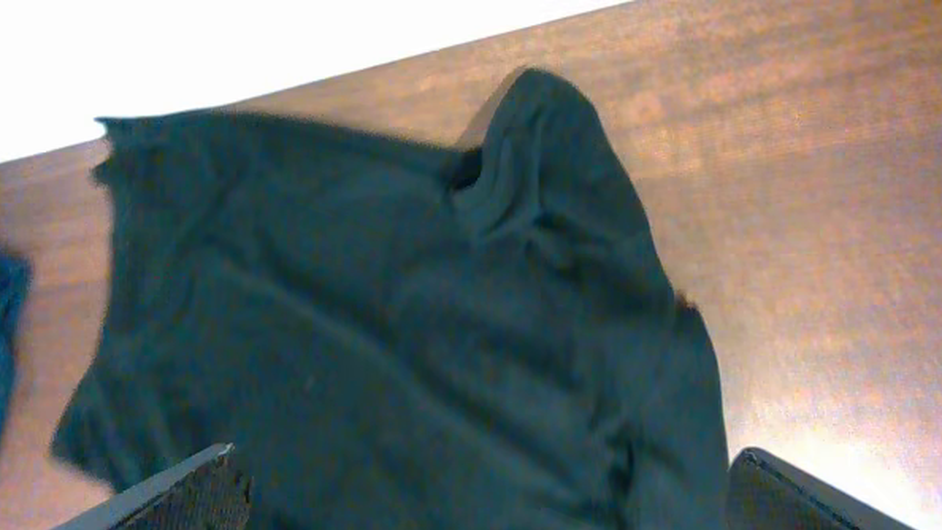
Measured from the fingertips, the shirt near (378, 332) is 35 centimetres away.
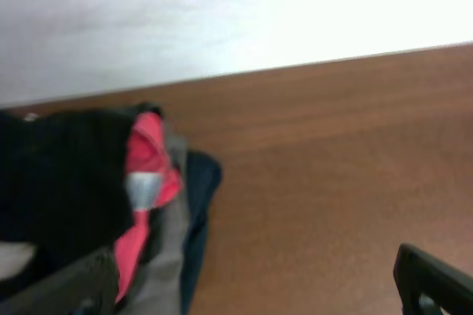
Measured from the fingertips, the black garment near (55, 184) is 22 centimetres away.
